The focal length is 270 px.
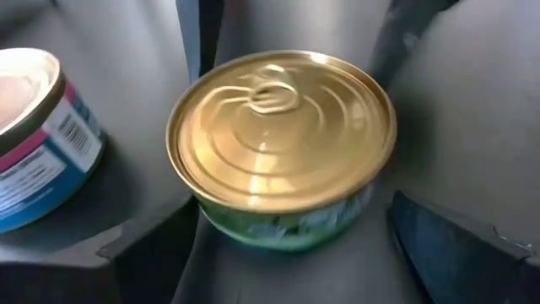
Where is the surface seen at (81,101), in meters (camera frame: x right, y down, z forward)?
(-0.090, -0.025, 0.128)

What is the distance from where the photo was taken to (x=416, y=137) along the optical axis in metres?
0.126

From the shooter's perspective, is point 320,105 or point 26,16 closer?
point 320,105

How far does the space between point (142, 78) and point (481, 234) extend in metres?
0.187

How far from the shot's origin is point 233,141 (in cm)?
9.0

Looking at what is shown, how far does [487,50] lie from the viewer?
15.8 centimetres

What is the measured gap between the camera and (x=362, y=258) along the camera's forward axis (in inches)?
3.80

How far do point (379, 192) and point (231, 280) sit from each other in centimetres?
6.7

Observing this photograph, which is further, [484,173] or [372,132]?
[484,173]

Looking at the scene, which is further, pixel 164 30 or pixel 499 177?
pixel 164 30

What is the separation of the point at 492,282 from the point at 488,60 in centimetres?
14.1

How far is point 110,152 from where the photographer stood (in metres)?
0.140

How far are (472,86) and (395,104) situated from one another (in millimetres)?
43

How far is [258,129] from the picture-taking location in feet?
0.300

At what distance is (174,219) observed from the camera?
0.081 meters

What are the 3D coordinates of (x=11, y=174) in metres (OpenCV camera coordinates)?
(-0.098, 0.007, 0.102)

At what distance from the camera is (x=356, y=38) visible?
0.177m
